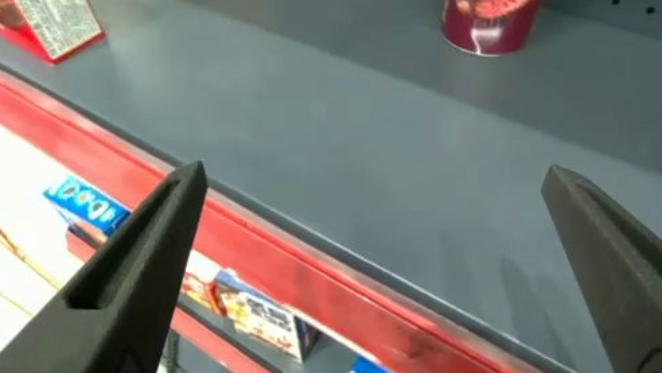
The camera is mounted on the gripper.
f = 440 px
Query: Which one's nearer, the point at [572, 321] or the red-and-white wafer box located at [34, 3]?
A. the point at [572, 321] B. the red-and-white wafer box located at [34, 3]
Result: A.
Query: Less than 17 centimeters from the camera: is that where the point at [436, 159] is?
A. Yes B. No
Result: B.
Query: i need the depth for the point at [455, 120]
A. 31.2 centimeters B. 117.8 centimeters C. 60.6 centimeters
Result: A.
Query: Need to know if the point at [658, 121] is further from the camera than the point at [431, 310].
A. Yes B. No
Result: A.
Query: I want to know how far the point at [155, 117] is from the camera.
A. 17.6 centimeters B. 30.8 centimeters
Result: B.
